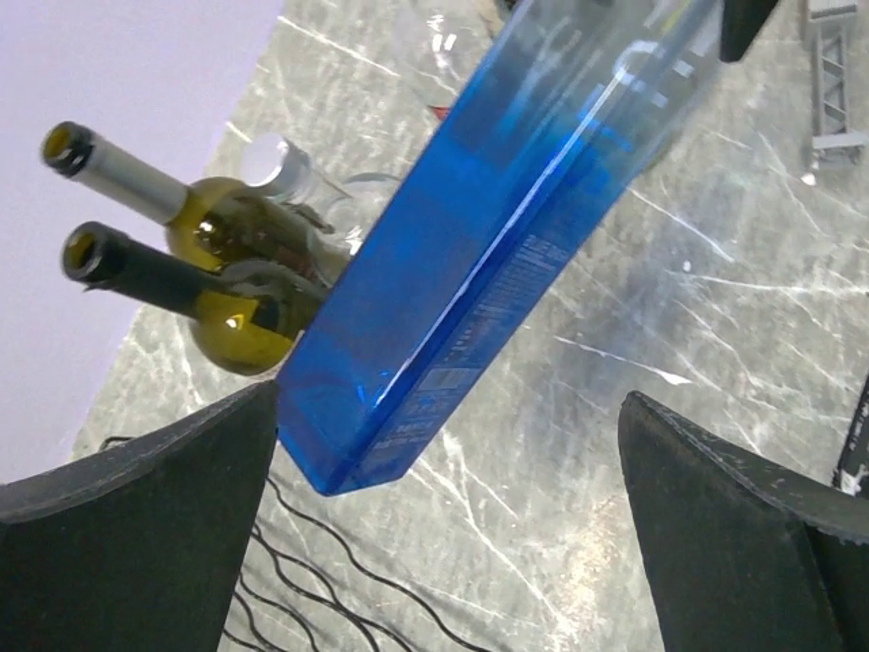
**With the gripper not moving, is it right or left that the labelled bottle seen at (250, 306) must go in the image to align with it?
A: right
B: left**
A

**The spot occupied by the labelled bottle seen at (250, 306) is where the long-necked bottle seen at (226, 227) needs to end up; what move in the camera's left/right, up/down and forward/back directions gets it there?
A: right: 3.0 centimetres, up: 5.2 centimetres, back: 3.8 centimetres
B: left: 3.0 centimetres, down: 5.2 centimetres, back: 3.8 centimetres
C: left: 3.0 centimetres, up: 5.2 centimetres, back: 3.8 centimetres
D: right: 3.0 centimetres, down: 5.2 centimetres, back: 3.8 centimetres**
D

